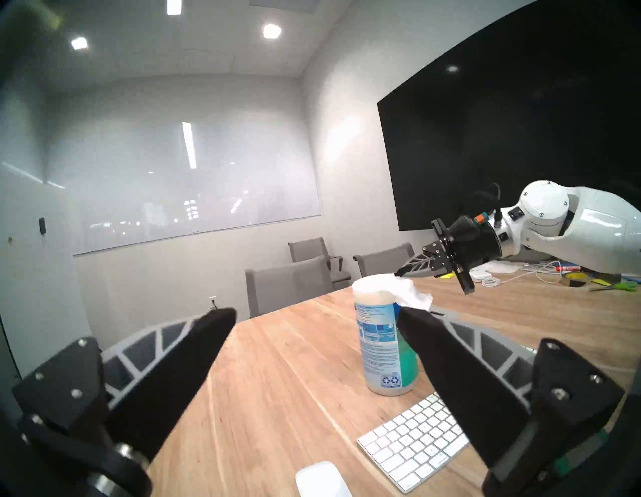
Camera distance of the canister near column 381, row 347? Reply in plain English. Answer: About 1.4 feet from the camera.
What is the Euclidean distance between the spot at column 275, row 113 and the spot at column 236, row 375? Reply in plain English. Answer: About 10.0 feet apart.
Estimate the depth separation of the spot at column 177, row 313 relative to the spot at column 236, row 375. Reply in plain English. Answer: 6.2 feet behind.
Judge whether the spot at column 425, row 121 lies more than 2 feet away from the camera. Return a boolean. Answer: True
